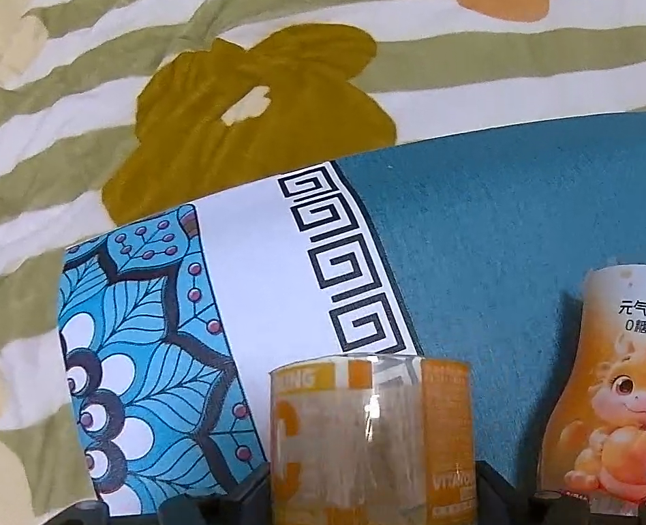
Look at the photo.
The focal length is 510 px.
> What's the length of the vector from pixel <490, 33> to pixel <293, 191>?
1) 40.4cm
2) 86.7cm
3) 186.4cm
1
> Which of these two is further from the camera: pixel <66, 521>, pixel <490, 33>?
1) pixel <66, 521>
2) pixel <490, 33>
2
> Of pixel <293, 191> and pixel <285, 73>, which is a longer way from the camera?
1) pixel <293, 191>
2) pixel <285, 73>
2
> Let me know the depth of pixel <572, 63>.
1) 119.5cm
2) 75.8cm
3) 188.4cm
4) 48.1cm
4
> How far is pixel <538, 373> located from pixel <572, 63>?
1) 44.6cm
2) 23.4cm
1
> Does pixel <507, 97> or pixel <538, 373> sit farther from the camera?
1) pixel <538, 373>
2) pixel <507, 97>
2
